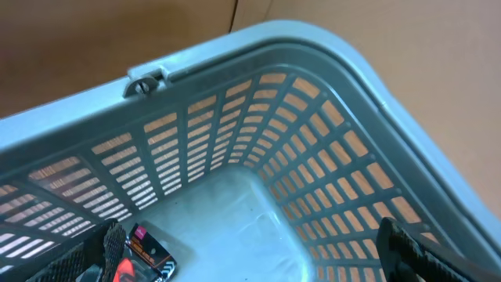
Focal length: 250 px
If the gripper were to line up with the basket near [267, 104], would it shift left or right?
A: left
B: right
B

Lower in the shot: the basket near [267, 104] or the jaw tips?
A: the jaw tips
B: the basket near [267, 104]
A

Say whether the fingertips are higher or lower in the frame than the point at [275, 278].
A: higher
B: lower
A

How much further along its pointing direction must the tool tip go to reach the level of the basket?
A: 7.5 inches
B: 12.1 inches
A

